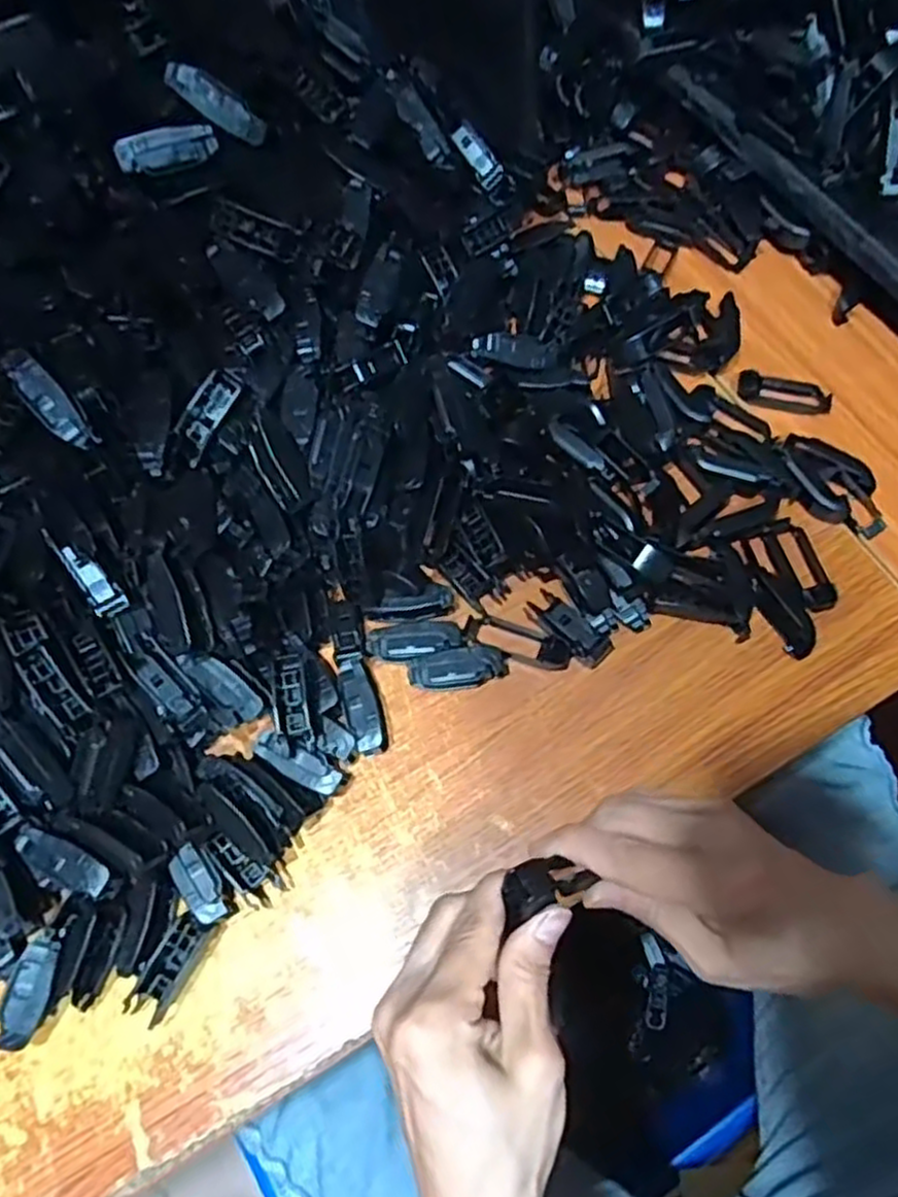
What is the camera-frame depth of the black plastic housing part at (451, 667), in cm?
39.3
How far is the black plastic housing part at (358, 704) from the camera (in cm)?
38.6
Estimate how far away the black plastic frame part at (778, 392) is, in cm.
45.7
